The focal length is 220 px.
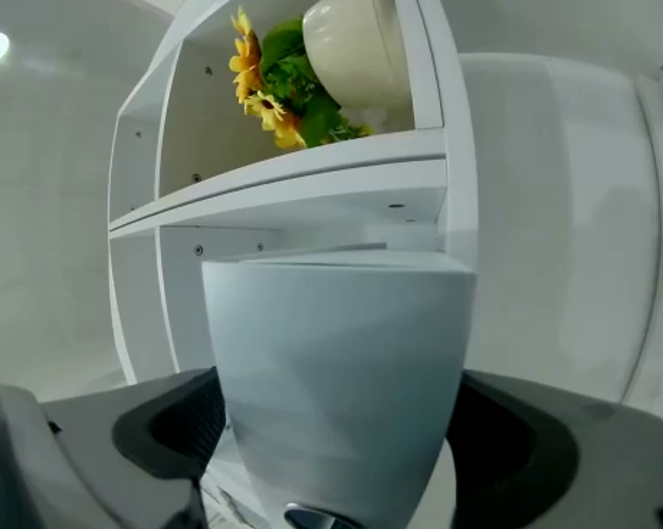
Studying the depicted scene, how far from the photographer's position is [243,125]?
0.346m

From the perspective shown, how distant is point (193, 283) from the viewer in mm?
288

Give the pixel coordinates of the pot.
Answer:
(353, 38)

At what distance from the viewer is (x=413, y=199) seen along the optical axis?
0.143 metres

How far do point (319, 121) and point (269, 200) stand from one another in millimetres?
119

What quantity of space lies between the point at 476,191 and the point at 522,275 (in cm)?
28.7

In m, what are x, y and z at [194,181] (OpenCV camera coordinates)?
(-0.199, -0.122, 0.277)

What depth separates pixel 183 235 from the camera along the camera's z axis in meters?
0.270

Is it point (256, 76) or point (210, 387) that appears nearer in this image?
point (210, 387)

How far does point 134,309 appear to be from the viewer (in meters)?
0.441

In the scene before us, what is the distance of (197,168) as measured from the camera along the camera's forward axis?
0.278 m

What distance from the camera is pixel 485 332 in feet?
1.000

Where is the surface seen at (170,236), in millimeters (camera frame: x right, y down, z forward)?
(-217, -39, 253)

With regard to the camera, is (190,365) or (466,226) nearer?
(466,226)

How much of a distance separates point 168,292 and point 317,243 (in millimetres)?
266

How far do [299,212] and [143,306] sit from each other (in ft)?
1.830

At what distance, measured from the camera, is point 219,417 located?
79mm

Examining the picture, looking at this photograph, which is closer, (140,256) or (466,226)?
(466,226)
